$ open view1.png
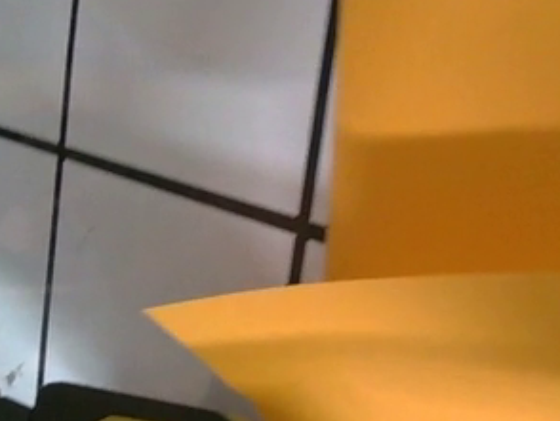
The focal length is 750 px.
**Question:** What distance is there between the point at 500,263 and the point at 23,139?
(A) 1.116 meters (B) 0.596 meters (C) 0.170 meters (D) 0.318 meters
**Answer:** C

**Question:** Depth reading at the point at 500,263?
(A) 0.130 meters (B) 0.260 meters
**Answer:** A

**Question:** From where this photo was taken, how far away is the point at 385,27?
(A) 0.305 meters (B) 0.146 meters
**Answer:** B

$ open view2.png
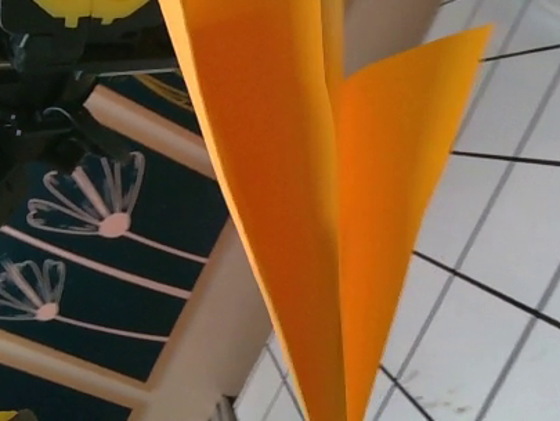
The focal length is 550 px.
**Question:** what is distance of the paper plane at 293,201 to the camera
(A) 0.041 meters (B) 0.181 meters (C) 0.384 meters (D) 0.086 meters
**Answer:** D

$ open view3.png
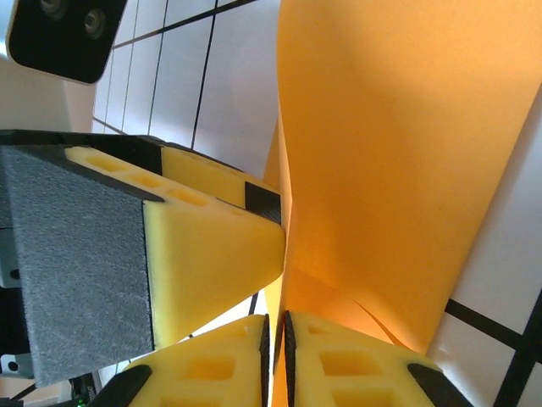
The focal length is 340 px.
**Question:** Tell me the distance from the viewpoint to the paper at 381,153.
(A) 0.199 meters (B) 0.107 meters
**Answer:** B

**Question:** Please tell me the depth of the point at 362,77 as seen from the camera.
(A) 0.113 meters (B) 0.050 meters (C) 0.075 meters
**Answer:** A

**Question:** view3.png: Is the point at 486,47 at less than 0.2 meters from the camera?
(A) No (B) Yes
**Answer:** B

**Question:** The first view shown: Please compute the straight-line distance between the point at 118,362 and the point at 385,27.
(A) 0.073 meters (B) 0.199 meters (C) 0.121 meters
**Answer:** C

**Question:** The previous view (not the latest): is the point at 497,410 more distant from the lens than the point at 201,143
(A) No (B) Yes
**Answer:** A

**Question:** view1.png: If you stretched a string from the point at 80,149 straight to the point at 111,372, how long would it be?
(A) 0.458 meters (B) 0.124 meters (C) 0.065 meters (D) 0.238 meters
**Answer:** C

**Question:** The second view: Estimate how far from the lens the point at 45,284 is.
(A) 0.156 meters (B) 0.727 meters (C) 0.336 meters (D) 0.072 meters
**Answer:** B

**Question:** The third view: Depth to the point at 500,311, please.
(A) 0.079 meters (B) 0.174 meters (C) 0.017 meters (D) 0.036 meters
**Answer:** A

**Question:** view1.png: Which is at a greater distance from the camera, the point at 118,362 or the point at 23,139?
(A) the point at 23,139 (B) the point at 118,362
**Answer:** A

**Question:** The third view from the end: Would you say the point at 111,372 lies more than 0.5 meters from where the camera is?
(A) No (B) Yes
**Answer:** A

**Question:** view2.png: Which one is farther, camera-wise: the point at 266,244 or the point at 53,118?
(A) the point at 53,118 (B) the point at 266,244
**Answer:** A

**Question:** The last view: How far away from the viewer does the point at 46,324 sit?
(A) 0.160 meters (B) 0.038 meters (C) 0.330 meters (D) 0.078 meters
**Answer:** D

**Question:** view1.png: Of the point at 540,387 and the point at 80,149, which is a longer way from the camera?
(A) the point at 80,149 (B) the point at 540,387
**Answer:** A

